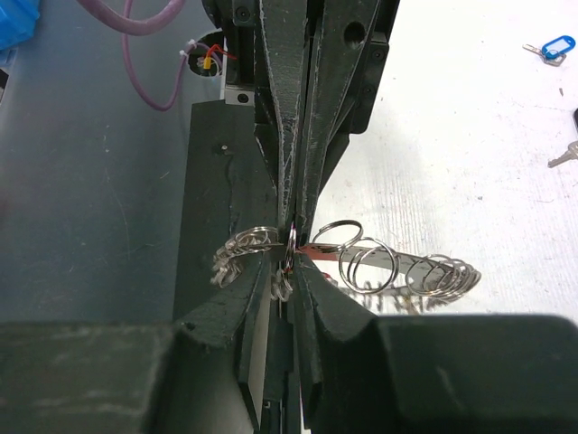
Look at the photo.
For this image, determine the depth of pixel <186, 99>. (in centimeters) 55 cm from the camera.
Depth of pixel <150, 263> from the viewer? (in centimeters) About 47 cm from the camera.
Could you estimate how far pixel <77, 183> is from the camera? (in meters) It's 0.53 m away.
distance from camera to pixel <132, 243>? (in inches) That's 19 in.
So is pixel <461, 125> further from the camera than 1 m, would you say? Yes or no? no
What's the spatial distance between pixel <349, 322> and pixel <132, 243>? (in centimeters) That's roughly 47 cm.
